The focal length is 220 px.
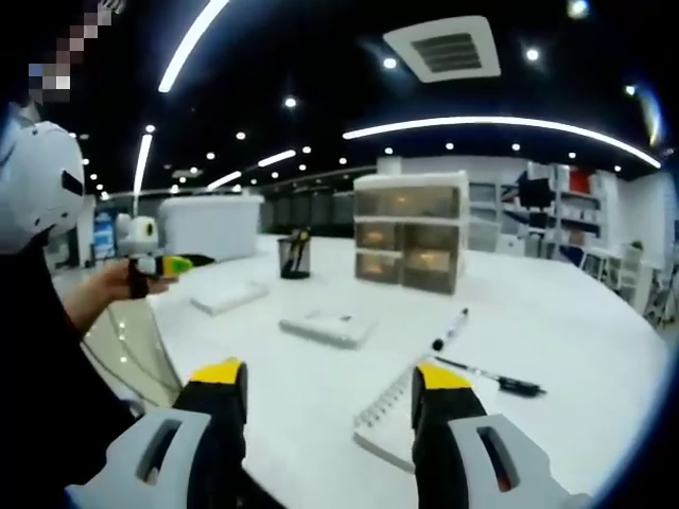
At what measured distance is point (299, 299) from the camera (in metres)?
0.407

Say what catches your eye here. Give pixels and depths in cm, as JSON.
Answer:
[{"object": "black pen", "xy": [490, 378], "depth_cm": 15.0}, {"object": "large white bin", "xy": [213, 225], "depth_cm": 73.1}, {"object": "marker", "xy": [450, 332], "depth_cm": 25.9}, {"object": "pen cup", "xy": [291, 258], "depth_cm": 53.2}, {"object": "spiral notebook", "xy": [387, 424], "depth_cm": 12.3}]

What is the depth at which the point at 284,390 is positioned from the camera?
0.175 meters

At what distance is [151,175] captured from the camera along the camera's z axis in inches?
160.22

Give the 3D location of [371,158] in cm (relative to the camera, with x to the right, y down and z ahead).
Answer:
(96.8, -259.9, 514.5)

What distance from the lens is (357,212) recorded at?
0.478 m

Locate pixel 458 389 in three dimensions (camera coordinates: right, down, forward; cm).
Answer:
(5.4, 5.5, 7.4)

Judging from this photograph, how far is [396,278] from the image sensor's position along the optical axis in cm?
44.3

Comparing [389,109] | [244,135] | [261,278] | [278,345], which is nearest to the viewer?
[278,345]

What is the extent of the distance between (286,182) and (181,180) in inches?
114.73

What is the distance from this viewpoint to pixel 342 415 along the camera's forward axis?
0.485 ft

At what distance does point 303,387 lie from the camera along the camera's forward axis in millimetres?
181

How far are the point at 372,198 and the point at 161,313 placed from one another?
0.470 metres

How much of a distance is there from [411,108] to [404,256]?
12.207ft

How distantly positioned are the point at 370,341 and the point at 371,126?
430.6 centimetres

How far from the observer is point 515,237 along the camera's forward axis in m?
1.987

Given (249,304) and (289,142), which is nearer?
(249,304)

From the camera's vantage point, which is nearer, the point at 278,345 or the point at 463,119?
the point at 278,345
